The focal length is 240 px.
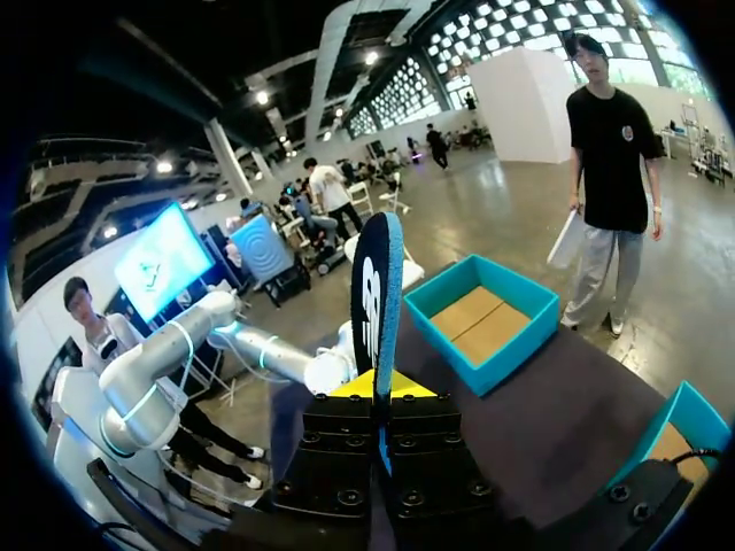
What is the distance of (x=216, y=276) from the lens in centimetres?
383.3

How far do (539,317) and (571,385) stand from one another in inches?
8.00

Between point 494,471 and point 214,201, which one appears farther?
point 214,201

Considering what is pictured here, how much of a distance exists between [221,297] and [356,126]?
744.0 cm

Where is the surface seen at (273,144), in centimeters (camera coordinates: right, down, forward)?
(-325.3, -409.8, 578.7)

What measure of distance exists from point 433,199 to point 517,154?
2639mm

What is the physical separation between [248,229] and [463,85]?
21.810 ft

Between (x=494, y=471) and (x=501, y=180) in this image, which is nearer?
(x=494, y=471)

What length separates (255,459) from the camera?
4.226 feet

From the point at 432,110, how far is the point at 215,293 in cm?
759.4

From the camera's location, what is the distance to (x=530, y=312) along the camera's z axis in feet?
2.057

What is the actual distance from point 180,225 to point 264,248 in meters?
1.592

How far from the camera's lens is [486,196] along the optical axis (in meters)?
3.664

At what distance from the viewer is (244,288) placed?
4464 millimetres

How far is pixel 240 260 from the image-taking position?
419.5cm

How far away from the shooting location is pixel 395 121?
620.4 centimetres

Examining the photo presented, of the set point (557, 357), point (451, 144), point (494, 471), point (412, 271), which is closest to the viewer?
point (494, 471)

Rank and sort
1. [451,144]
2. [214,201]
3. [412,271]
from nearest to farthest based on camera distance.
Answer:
[412,271], [214,201], [451,144]

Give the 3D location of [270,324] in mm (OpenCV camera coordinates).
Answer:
(-1566, 582, 3055)

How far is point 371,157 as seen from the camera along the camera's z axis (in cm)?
655.8

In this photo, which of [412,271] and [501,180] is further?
[501,180]

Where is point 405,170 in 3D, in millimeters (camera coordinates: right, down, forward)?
(646, -3243, 6473)

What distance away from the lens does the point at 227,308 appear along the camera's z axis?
0.586 meters
